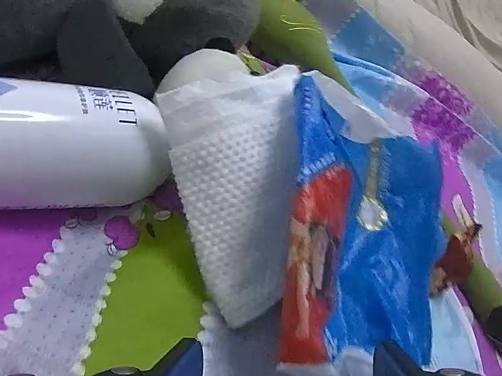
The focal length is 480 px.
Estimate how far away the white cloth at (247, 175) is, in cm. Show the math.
Actual size ≈ 11.0 cm
Opposite edges: (225, 76), (276, 301)
Size in pixels = √((276 − 225)² + (301 − 76)²) = 231 px
Depth = focal length × actual size / size in pixels = 480 × 11.0 / 231 = 22.9 cm
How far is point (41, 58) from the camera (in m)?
0.227
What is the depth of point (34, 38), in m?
0.208
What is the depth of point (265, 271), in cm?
22.4
